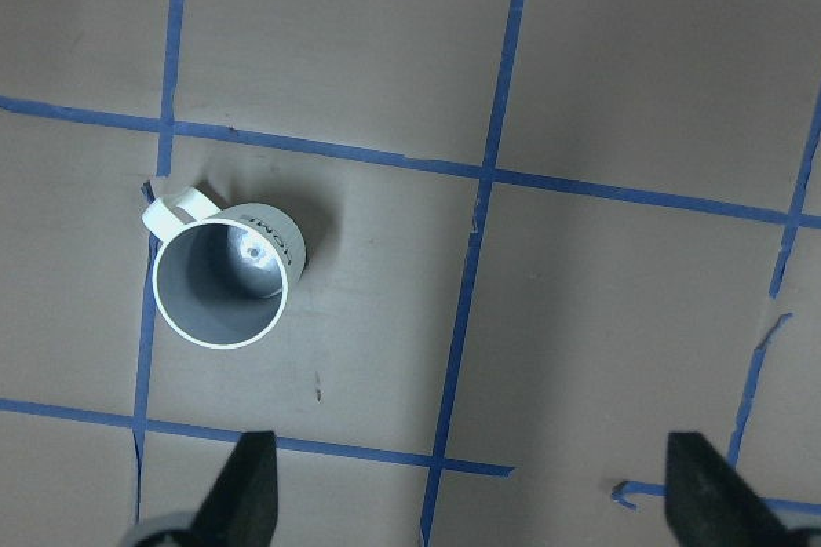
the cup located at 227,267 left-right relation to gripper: Left.
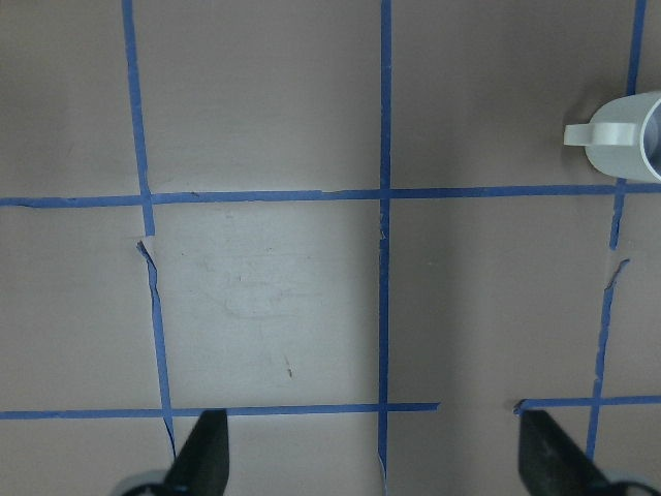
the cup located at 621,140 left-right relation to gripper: Right.
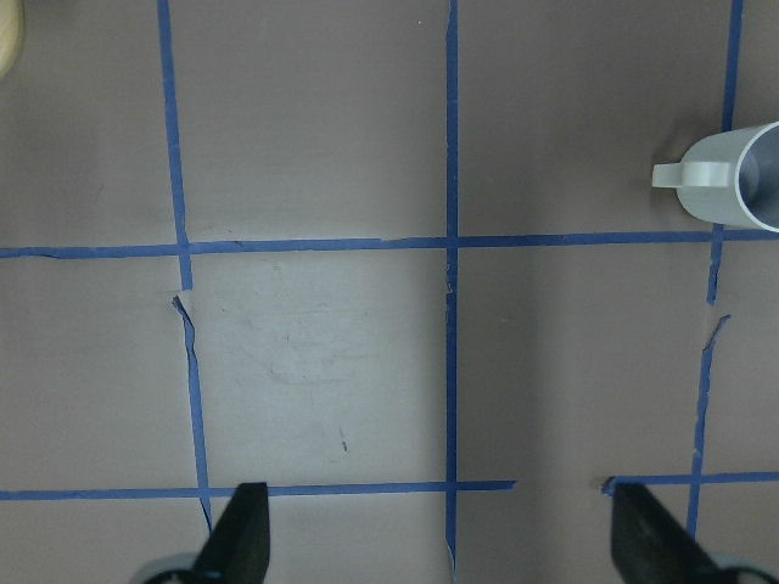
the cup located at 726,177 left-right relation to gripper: Right.
